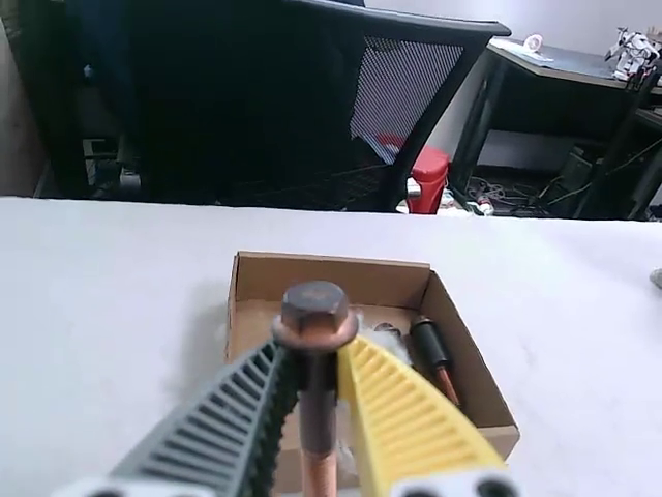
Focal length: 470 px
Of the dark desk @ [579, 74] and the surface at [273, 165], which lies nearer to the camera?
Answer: the surface at [273, 165]
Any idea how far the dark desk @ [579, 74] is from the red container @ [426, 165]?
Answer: 584 mm
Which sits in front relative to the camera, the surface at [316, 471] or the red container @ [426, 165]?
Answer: the surface at [316, 471]
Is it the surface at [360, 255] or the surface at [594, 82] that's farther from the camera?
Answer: the surface at [594, 82]
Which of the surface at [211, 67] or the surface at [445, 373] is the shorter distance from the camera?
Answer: the surface at [445, 373]
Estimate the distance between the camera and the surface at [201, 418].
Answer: 95 mm
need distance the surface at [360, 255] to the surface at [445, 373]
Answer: 153 mm
